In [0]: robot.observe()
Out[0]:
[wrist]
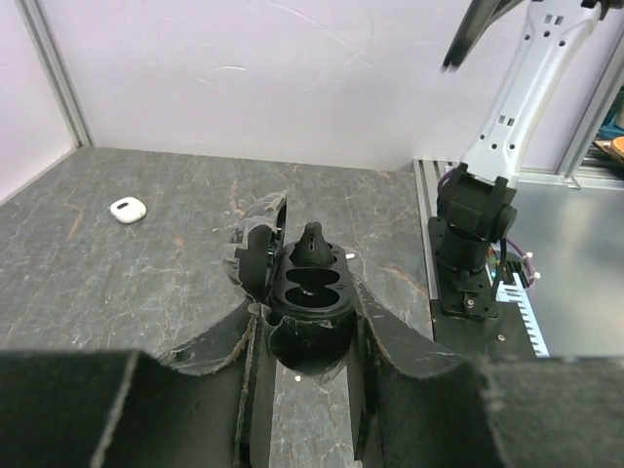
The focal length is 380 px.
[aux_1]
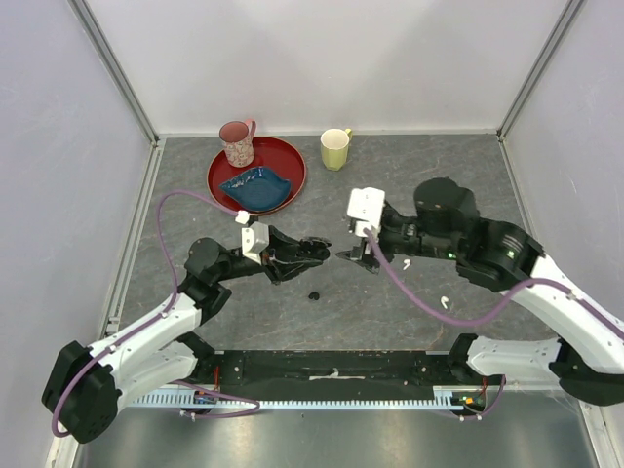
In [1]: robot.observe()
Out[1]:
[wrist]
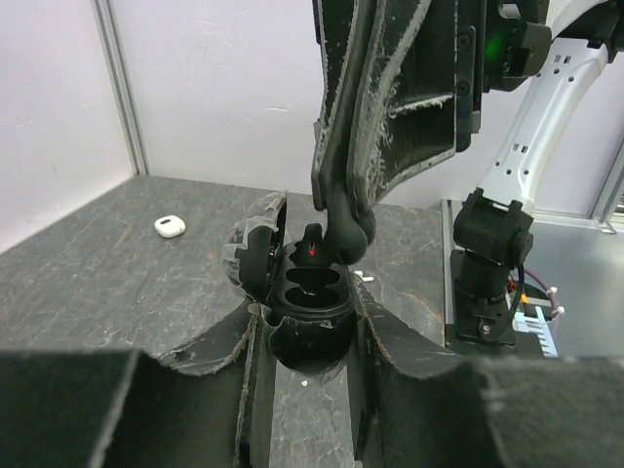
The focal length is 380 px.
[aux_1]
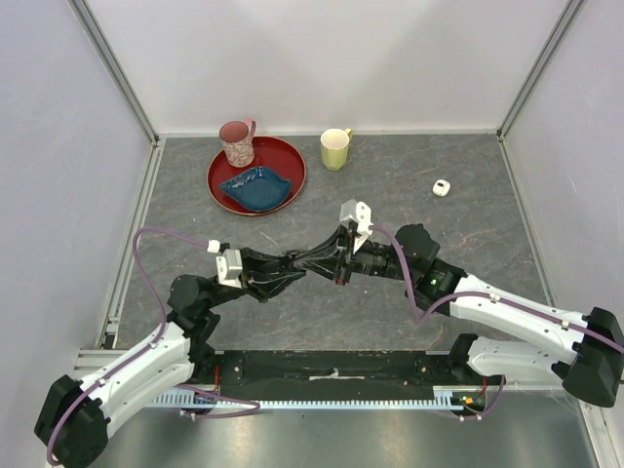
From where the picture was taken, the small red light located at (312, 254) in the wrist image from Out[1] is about 0.125 m away.
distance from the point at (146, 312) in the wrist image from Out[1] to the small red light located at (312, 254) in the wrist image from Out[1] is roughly 0.456 m
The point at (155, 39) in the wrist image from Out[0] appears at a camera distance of 0.701 m.
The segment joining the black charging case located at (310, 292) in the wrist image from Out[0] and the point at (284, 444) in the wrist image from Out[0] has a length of 0.300 m.
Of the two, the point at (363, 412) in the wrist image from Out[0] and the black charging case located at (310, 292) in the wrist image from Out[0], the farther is the black charging case located at (310, 292) in the wrist image from Out[0].
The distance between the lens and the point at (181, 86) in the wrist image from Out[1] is 0.824 m.
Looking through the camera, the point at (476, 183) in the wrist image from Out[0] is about 0.443 m away.
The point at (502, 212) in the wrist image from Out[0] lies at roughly 0.438 m from the camera.
